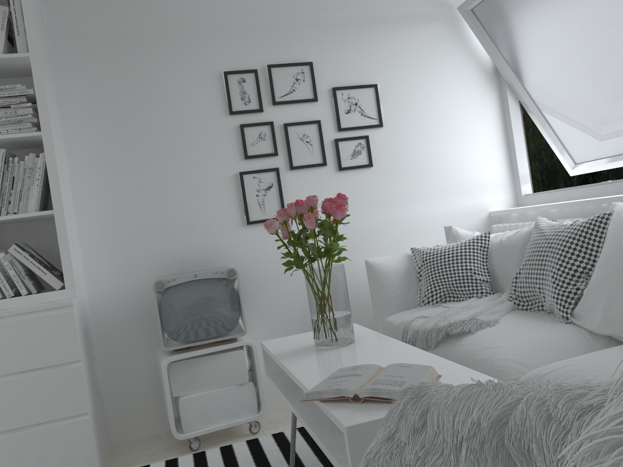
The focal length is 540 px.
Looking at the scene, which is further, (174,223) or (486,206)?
(486,206)

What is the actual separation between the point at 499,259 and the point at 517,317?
52 centimetres

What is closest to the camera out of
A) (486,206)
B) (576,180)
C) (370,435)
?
(370,435)

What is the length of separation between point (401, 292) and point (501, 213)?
0.93 m

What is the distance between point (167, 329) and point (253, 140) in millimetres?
1179

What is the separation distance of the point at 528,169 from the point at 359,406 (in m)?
2.64

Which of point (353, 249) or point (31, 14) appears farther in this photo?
point (353, 249)

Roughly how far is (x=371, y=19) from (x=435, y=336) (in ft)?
6.67

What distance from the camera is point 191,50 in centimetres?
305

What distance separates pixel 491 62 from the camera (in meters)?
3.54

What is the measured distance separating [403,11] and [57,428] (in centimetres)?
301

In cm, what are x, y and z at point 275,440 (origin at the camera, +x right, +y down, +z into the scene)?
(-17, 99, 259)

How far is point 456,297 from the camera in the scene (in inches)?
112

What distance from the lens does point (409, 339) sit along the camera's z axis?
2.50 meters

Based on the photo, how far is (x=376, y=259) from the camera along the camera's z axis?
10.0ft

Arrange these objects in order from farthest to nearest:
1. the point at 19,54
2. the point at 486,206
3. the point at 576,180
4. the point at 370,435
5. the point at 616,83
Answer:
the point at 576,180
the point at 486,206
the point at 616,83
the point at 19,54
the point at 370,435

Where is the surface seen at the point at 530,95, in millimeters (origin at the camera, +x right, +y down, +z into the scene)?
(1401, -880, 3447)

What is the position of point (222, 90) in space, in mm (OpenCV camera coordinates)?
(-507, -817, 3088)

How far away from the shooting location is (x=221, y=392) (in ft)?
8.70

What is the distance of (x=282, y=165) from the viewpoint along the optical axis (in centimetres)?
316

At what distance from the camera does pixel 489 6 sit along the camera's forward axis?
324 centimetres

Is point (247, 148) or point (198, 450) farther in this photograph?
point (247, 148)

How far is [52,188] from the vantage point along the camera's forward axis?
101 inches
